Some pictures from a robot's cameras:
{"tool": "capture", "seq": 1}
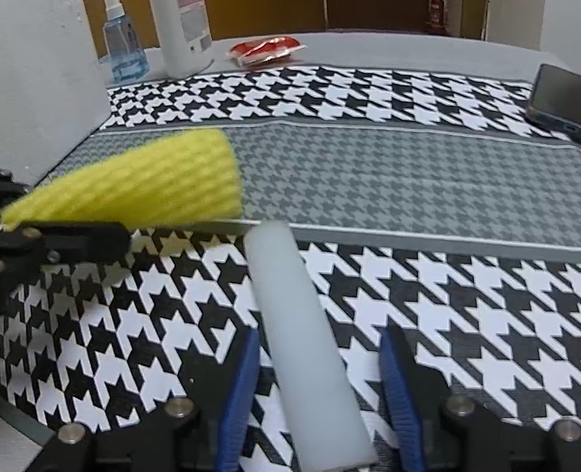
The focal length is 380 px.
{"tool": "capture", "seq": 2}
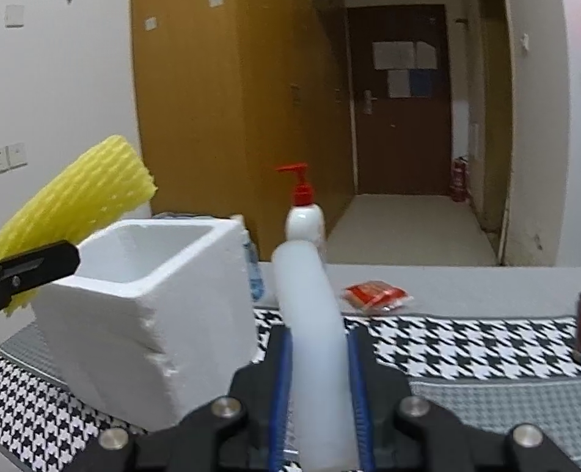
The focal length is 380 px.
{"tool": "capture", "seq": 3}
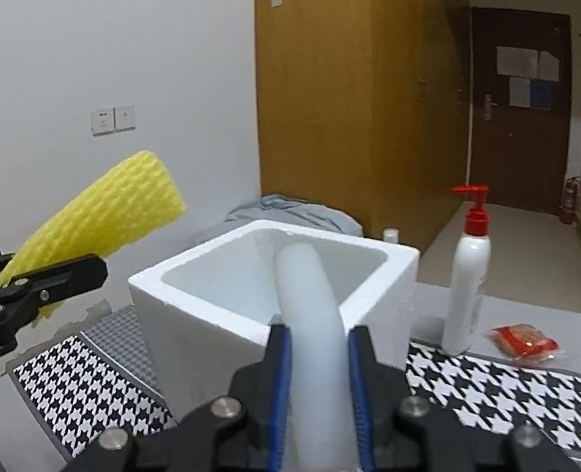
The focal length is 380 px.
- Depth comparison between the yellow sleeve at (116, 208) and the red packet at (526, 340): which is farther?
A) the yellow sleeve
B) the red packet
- B) the red packet
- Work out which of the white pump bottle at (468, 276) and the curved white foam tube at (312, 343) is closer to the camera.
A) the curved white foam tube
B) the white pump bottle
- A) the curved white foam tube
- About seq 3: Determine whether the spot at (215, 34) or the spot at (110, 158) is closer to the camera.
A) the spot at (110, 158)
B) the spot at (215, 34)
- A) the spot at (110, 158)
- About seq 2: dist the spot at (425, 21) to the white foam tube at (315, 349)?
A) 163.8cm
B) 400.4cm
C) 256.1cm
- B) 400.4cm
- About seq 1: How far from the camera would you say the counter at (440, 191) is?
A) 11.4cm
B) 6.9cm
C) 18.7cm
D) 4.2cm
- C) 18.7cm
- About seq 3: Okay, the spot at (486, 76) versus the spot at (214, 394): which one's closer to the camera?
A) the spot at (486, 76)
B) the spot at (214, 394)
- B) the spot at (214, 394)
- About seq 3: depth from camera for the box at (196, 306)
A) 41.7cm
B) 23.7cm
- B) 23.7cm
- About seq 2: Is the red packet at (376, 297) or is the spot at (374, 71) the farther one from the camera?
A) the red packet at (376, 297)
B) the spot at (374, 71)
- B) the spot at (374, 71)
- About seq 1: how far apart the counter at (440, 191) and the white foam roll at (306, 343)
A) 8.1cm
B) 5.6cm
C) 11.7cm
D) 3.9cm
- C) 11.7cm
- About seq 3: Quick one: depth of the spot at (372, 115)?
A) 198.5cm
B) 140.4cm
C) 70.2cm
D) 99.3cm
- B) 140.4cm
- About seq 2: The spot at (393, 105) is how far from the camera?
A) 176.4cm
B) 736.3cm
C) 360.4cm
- C) 360.4cm
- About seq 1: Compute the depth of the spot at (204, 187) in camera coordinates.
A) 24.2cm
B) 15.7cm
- B) 15.7cm
